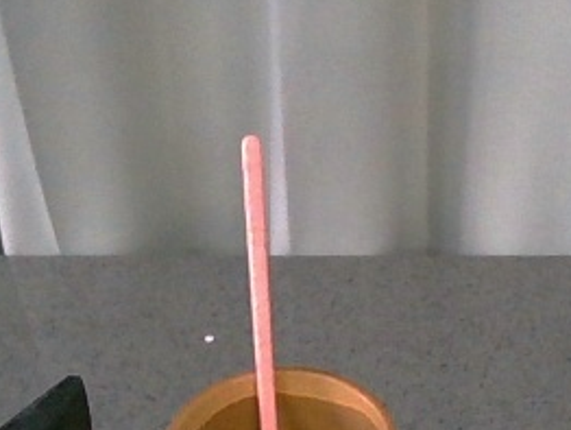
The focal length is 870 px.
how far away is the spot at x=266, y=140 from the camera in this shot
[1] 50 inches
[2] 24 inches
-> 2
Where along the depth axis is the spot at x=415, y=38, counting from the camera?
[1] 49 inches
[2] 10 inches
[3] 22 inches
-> 3
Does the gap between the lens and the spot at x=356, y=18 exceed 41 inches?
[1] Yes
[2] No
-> 2
